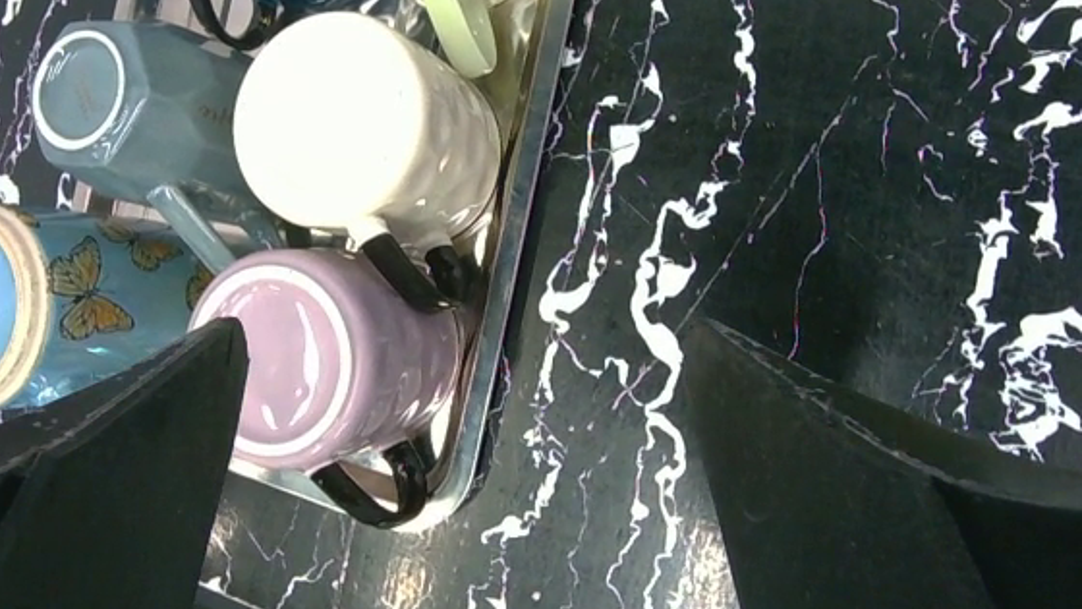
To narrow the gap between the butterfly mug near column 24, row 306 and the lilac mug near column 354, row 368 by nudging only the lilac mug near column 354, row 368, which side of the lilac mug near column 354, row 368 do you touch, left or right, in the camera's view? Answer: Right.
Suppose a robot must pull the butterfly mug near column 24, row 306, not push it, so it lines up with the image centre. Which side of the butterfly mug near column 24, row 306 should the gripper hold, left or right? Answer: Right.
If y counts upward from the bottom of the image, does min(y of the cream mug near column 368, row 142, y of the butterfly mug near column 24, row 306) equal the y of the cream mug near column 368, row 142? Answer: No.
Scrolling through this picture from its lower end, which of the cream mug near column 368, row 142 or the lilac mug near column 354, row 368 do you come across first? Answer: The lilac mug.
